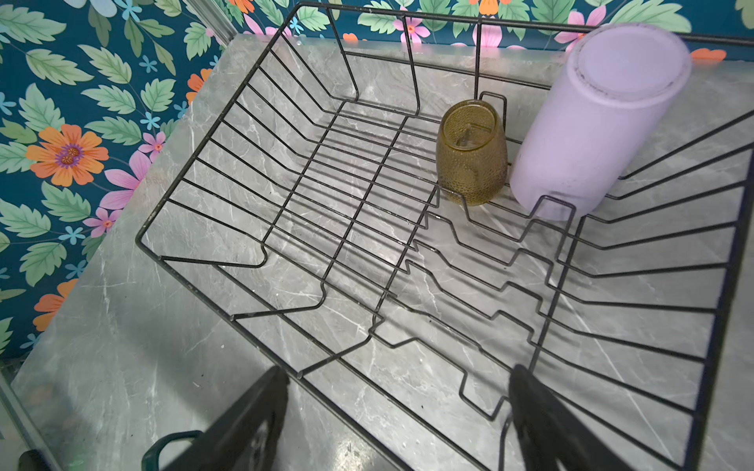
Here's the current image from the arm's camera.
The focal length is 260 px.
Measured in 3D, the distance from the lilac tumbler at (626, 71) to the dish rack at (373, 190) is 263 millimeters.
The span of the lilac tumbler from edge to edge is 67 millimeters.
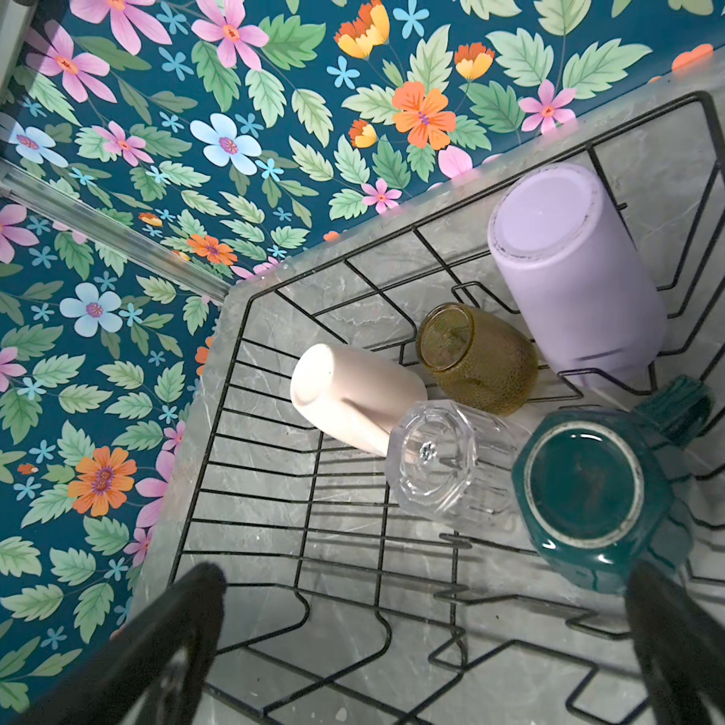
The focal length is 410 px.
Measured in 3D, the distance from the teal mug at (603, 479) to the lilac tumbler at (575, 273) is 91 millimeters.
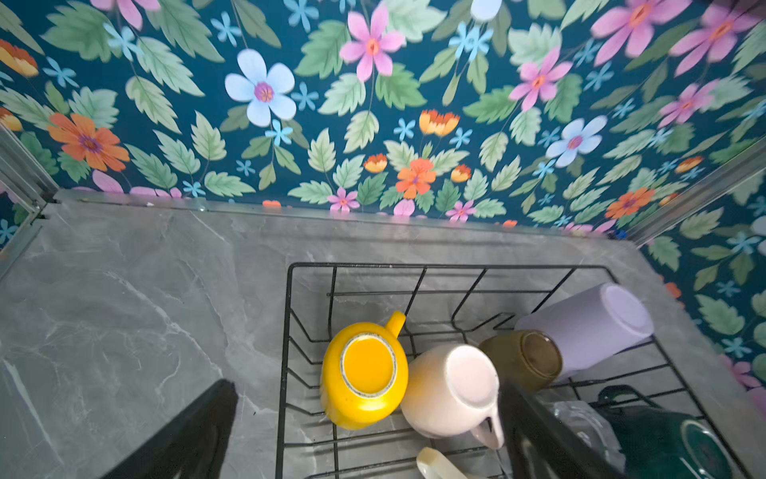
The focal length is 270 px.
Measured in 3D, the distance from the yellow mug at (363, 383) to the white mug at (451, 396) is 79 millimeters.
